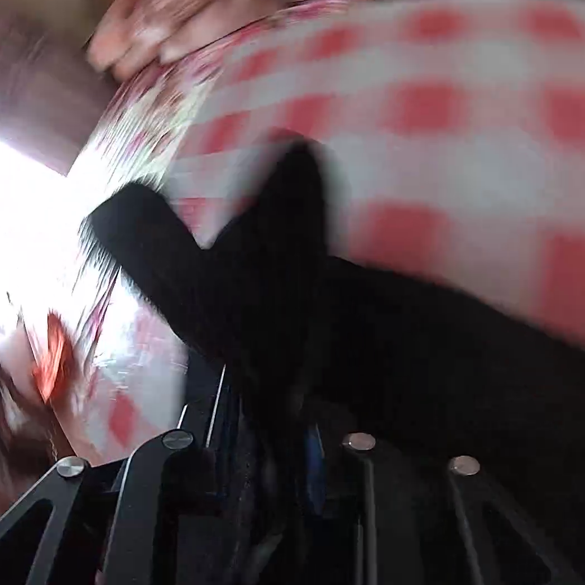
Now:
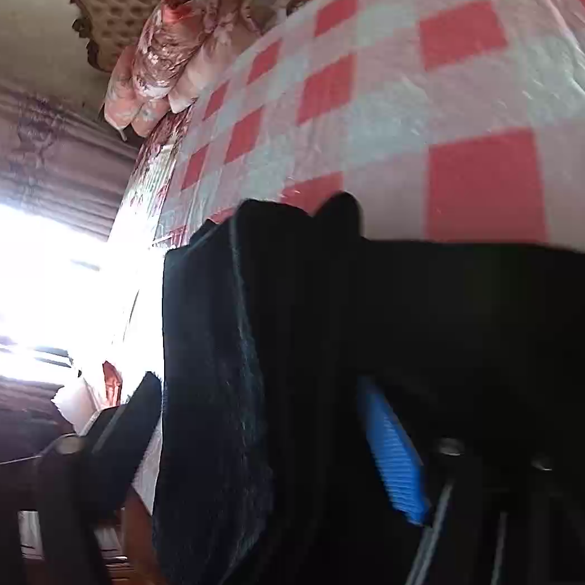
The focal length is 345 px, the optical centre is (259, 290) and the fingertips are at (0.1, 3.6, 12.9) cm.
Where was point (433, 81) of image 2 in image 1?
[549, 152]
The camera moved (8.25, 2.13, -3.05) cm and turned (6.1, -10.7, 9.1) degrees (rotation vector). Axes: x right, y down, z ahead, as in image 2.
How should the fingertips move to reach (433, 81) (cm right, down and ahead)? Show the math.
Same point in image 1: (549, 152)
Lens distortion: too large to triangulate
Estimated depth ≈ 14.9 cm
Right of the camera ≈ 9.8 cm
Down from the camera ≈ -11.7 cm
From the fingertips = (right, down, depth) − fingertips = (9.8, -11.7, 14.9) − (0.1, 3.6, 12.9) = (9.7, -15.3, 2.0) cm
Between the fingers? no
